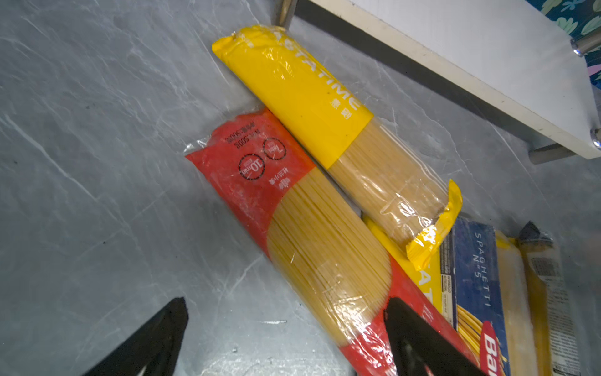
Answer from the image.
[request] how much further is the spot at <517, 103> than the red bag at <309, 240> from the cam
Answer in mm.
[reply] Around 83 mm
[request] Estimate how far the slanted yellow bag at <309, 97> lies from the spot at <364, 67> in the physical scene. Answer in mm.
[reply] Around 132 mm
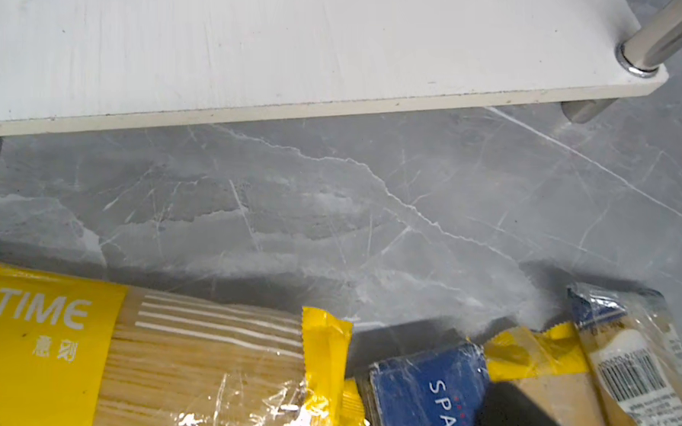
[request] how much further is the spot at <473, 251> than the yellow PASTATIME bag at <13, 354> from the cam
Answer in mm.
[reply] Around 142 mm
[request] Estimate how far the yellow PASTATIME bag at <13, 354> lies from the spot at <594, 35> in the physical scene. Answer in mm.
[reply] Around 426 mm
